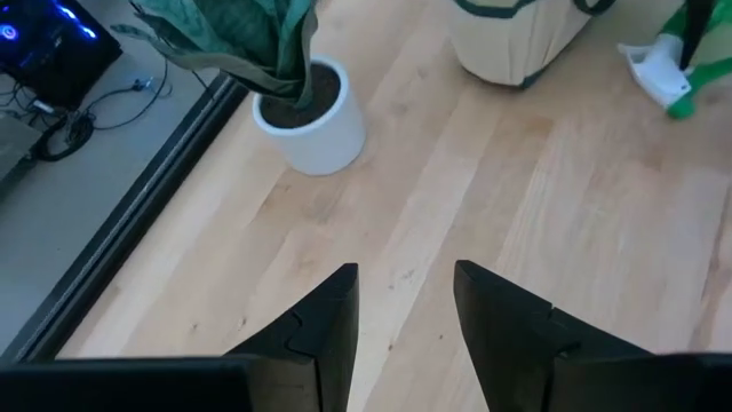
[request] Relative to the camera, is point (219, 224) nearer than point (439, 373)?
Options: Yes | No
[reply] No
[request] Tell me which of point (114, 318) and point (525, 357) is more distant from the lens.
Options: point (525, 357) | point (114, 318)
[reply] point (114, 318)
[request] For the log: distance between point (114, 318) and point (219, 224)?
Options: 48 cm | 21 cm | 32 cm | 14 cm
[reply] 14 cm
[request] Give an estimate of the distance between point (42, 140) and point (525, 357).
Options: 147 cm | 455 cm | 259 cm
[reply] 259 cm
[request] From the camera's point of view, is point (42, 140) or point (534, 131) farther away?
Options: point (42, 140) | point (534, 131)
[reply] point (42, 140)
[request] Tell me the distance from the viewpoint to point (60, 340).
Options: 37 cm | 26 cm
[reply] 37 cm
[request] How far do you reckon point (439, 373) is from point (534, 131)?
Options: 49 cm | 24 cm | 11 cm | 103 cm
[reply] 24 cm
